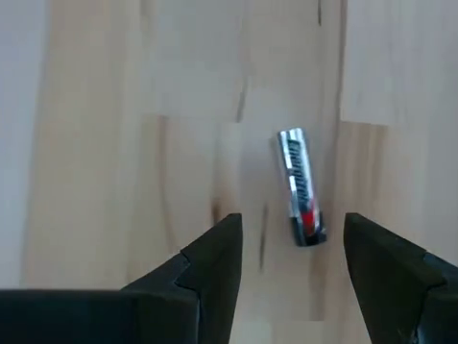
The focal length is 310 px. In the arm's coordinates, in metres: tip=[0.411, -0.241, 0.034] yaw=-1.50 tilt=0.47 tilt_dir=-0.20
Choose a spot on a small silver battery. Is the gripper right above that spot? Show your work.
Small silver battery: pixel (305, 211)
Spot straight below the gripper: (277, 222)
Offset right in the image ≈ 0.011 m
Offset up in the image ≈ 0.005 m
Image right, in the arm's axes = (cos(yaw), sin(yaw)) = (cos(-1.50), sin(-1.50)) = (0.071, -0.997)
Image up, in the arm's axes = (-sin(yaw), cos(yaw)) = (0.997, 0.071)
Move = offset right × image right + offset up × image up = 0.011 × (0.071, -0.997) + 0.005 × (0.997, 0.071) = (0.006, -0.011) m
New position = tip + move = (0.411, -0.241) + (0.006, -0.011) = (0.417, -0.252) m
Distance to move = √(0.006² + (-0.011)²) = 0.013 m
Lined up (within 0.02 m)? 0.013 < 0.02, so yes
